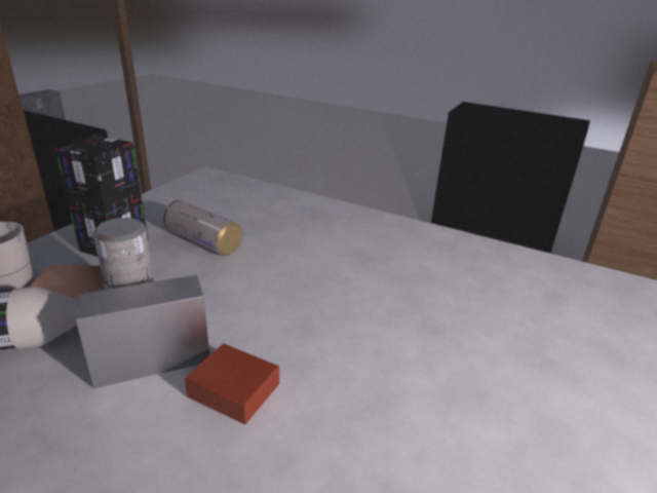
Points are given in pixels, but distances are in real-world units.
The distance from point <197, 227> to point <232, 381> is 321 mm.
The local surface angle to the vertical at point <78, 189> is 0 deg.
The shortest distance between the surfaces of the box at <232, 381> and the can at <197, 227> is 221 mm.
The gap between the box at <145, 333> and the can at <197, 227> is 178 mm.
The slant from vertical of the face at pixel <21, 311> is 47 deg.
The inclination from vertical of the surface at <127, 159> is 0 deg.
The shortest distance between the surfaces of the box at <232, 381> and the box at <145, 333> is 12 mm.
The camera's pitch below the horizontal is 29 deg.
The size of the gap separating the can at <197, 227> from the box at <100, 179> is 30 mm.
